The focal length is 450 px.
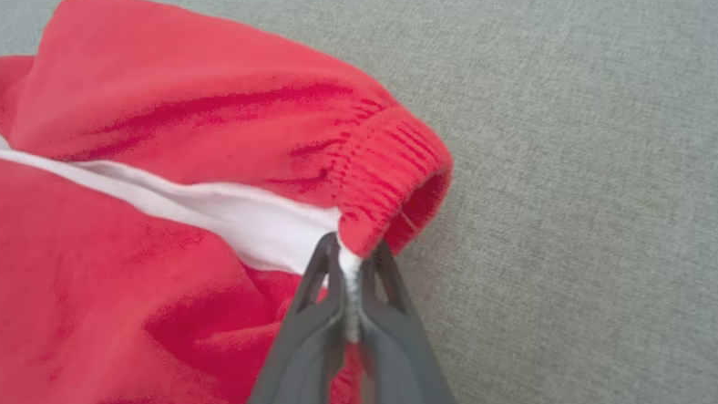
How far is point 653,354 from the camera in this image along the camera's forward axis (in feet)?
0.404

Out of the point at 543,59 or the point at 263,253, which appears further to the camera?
the point at 543,59

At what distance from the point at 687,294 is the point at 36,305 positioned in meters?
0.194

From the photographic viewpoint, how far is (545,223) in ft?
0.486

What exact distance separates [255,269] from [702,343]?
0.429 feet

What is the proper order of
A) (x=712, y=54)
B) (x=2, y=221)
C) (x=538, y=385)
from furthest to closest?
(x=712, y=54), (x=2, y=221), (x=538, y=385)

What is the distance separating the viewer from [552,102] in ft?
0.574

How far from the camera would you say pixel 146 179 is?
0.149 m

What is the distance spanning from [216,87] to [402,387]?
0.102 metres

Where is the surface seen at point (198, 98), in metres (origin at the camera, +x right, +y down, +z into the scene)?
(-0.049, -0.031, 0.135)

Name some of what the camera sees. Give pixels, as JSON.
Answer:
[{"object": "waistband", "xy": [390, 172]}]

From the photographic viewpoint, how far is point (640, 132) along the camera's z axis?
0.161 meters

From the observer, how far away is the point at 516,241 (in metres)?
0.147

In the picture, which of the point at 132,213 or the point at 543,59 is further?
the point at 543,59

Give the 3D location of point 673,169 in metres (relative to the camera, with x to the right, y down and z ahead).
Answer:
(0.109, -0.011, 0.151)

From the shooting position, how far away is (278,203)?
132 millimetres

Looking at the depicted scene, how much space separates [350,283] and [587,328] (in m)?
0.083

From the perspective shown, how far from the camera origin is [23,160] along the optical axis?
0.157 metres
